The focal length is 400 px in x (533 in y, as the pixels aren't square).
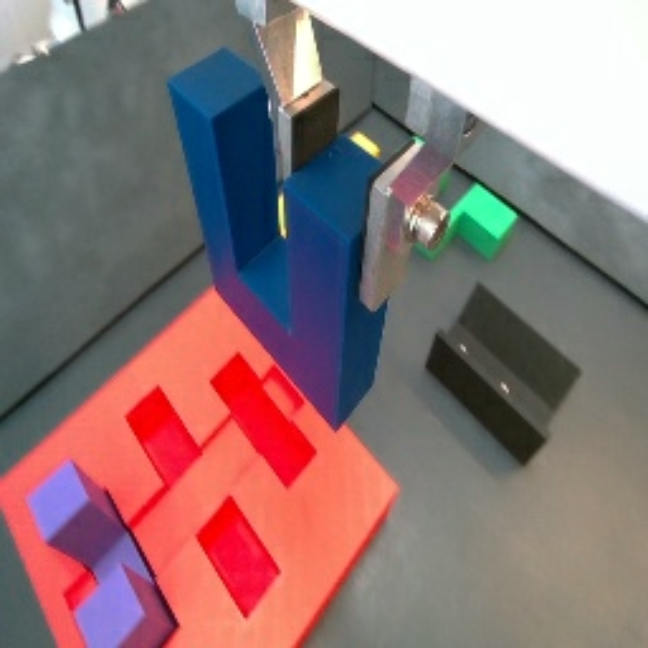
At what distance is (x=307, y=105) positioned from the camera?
0.133 metres

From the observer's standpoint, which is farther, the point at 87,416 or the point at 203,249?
the point at 203,249

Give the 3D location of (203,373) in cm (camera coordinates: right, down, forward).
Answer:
(-10.2, 3.2, 35.8)

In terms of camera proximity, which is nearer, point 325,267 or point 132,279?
point 325,267

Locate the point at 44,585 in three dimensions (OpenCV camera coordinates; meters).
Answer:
(-0.196, 0.140, 0.283)

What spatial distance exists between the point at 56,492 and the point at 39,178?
0.264m

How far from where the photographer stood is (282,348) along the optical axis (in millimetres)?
206

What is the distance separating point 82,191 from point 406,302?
0.367 m

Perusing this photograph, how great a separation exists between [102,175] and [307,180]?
378 mm

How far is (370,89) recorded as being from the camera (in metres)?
0.617

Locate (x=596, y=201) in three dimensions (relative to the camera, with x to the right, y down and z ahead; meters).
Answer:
(0.340, -0.115, 0.477)

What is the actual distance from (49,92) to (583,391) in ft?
1.960

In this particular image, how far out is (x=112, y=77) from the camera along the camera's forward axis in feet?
1.399

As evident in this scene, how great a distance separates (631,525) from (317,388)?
1.125 feet

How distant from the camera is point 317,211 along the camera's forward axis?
0.432 feet

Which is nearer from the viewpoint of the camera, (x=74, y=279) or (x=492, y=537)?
(x=492, y=537)

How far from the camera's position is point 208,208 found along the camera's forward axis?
196 millimetres

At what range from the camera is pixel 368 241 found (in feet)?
0.417

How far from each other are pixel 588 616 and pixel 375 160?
35.0 cm

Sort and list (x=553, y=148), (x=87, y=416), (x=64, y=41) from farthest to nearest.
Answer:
1. (x=64, y=41)
2. (x=87, y=416)
3. (x=553, y=148)

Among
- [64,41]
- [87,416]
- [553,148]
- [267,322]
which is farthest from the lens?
[64,41]

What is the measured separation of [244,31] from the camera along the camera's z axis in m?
0.502

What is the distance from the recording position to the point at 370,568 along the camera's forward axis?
13.31 inches
